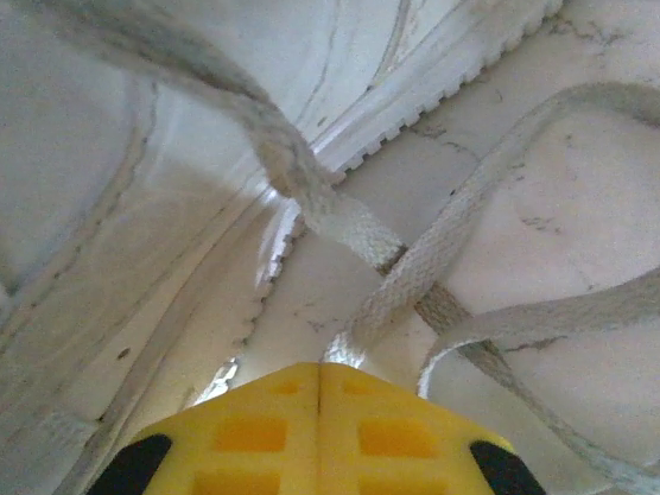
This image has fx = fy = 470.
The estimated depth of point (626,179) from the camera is 85 mm.
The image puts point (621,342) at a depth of 81 mm.
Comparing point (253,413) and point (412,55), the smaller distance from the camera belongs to point (253,413).
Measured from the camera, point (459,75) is 94 mm away.
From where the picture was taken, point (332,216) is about 93 mm away.
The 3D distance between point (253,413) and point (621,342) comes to 63 mm.
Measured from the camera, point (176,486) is 55 mm away.
